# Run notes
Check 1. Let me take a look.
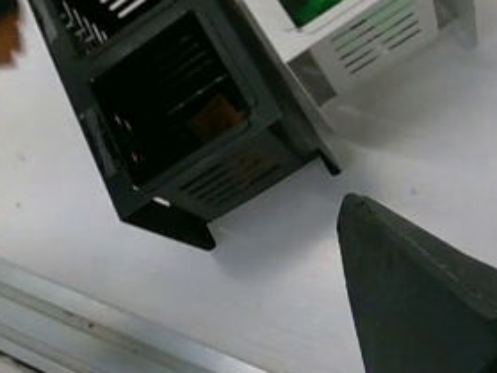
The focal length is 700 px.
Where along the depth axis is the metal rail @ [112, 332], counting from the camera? 51.0 cm
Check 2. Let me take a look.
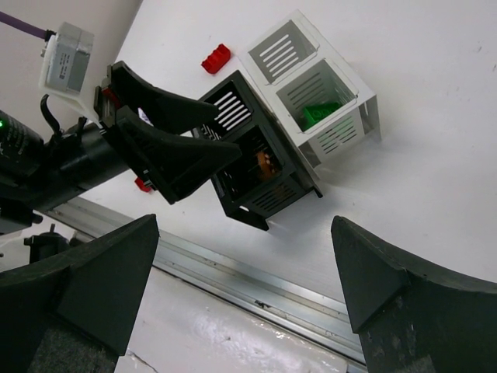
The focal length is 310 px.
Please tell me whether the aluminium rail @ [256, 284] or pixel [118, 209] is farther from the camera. pixel [118, 209]
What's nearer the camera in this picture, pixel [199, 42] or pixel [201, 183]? pixel [201, 183]
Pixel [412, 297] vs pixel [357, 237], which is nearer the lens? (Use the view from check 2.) pixel [412, 297]
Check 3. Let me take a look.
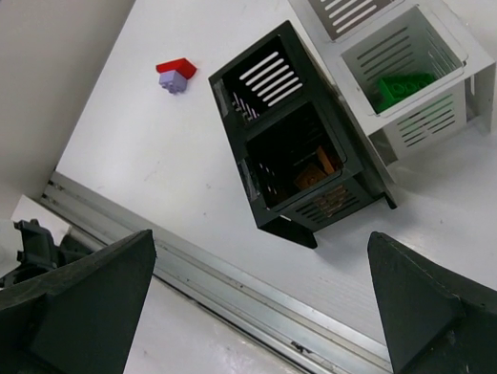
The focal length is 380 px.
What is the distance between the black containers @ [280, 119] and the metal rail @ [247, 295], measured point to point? 23.4 cm
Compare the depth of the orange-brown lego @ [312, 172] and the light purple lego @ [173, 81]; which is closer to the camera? the orange-brown lego
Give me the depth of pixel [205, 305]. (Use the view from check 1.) 48.8 cm
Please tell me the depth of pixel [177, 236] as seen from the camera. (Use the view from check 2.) 56.2 cm
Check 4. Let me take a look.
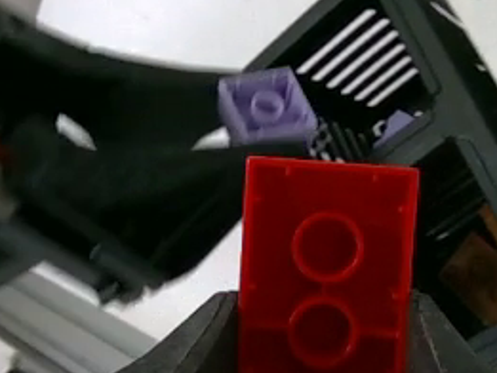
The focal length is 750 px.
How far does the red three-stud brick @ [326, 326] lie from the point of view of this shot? 13.5 cm
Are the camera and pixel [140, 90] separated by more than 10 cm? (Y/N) Y
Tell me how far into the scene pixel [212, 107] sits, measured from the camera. 32.3 cm
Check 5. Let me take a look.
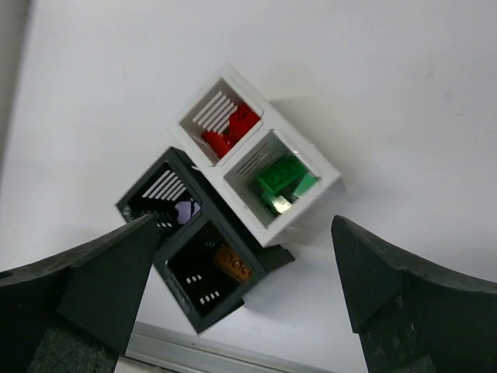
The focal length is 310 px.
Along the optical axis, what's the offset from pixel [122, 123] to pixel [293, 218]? -25.3 cm
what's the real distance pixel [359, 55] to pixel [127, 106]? 40.5 cm
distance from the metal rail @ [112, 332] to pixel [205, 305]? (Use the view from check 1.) 7.6 cm
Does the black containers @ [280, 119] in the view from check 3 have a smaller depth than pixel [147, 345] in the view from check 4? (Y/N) Y
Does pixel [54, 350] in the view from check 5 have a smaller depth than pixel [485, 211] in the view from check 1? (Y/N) Y
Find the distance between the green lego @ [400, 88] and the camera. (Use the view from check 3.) 36.4 cm
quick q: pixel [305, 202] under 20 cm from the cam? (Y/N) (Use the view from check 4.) Y
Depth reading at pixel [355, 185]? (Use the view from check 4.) 13.4 cm
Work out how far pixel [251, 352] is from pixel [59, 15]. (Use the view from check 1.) 25.0 cm
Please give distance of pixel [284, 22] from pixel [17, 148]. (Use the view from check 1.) 29.8 cm
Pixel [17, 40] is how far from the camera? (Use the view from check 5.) 71.3 cm
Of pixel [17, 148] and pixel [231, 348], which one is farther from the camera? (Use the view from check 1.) pixel [17, 148]
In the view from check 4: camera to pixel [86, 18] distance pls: 72.8 cm
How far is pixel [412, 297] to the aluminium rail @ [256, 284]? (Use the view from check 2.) 43.1 cm
